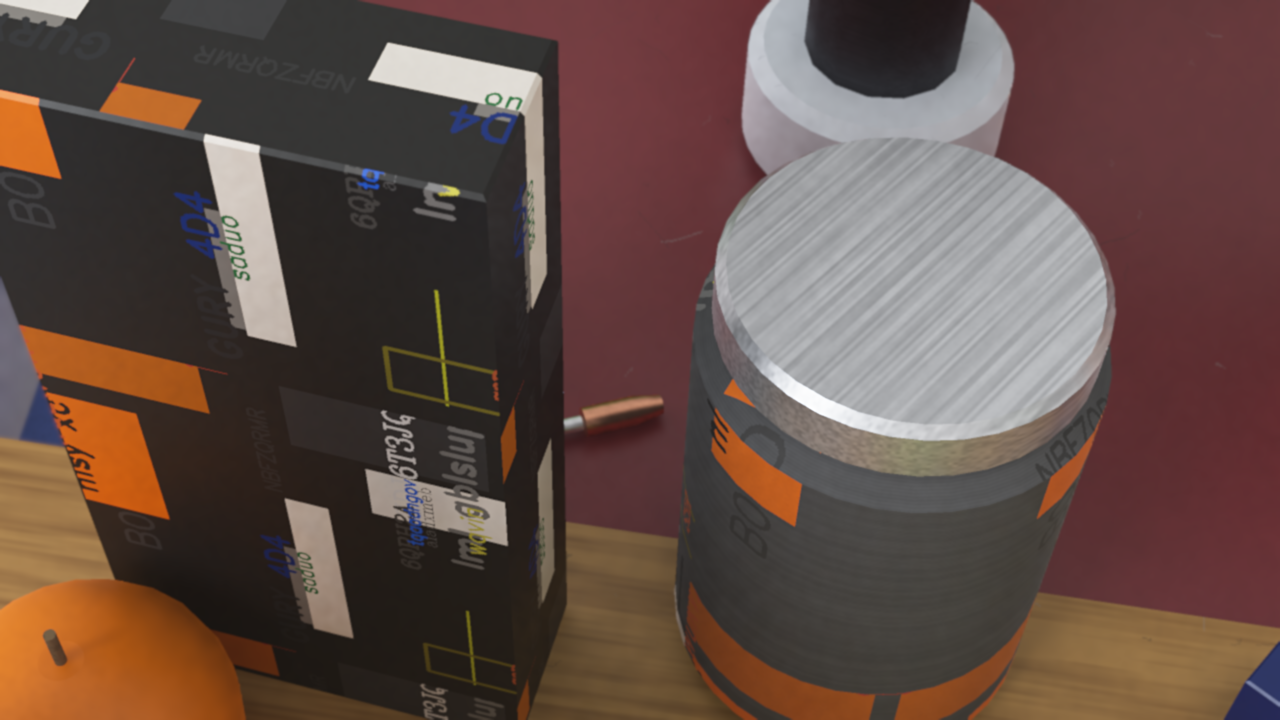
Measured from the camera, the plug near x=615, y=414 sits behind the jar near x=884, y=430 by 145 mm.
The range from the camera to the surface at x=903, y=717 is 402 mm.
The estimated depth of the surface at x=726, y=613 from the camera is 395 mm.
